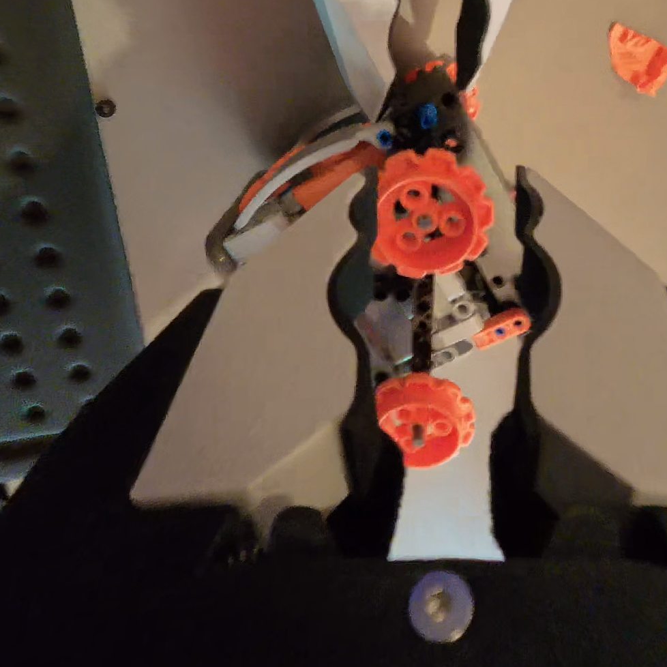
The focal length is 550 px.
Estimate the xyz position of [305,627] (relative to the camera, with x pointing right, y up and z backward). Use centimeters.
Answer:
(-0.1, -2.5, -5.5)

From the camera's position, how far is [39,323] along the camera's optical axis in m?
0.29

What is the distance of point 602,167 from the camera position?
282mm

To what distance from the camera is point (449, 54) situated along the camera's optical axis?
9.54 inches

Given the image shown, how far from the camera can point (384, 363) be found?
21.2 centimetres

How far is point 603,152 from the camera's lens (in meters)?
0.28

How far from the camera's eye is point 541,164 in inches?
10.99

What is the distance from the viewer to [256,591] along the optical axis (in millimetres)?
58

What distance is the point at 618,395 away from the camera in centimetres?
7.1

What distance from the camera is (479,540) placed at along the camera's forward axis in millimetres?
458

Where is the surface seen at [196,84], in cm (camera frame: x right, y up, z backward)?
(-5.9, 11.4, -24.7)
